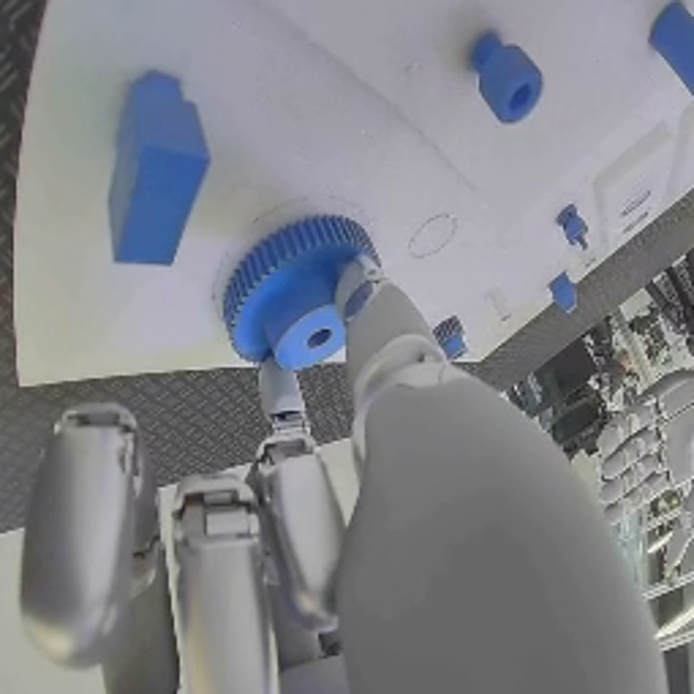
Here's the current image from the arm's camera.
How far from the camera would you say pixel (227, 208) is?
Approx. 101 mm.

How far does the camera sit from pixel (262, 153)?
Approx. 93 mm.

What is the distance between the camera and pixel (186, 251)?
Approx. 105 mm.

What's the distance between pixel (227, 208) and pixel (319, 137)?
Approx. 30 mm.

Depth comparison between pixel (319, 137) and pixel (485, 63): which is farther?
Pixel (319, 137).

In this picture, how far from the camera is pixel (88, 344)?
Approx. 111 mm.

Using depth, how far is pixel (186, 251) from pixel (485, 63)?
Approx. 89 mm.

